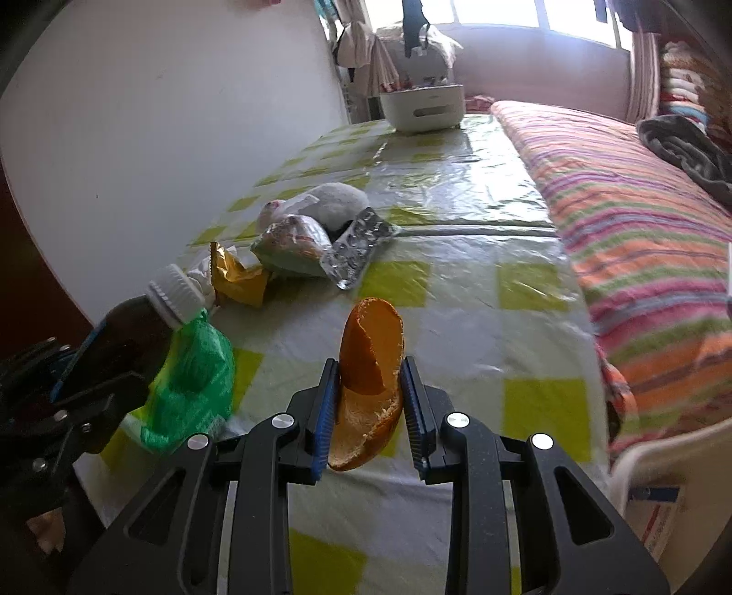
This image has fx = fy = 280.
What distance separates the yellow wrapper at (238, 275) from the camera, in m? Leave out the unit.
0.248
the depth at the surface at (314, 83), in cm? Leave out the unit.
101.3
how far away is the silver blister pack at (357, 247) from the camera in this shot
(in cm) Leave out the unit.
25.7
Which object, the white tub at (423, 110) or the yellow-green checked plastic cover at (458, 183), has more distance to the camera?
white tub
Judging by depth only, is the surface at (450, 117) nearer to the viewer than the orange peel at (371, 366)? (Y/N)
N
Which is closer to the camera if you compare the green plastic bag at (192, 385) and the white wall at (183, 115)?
green plastic bag
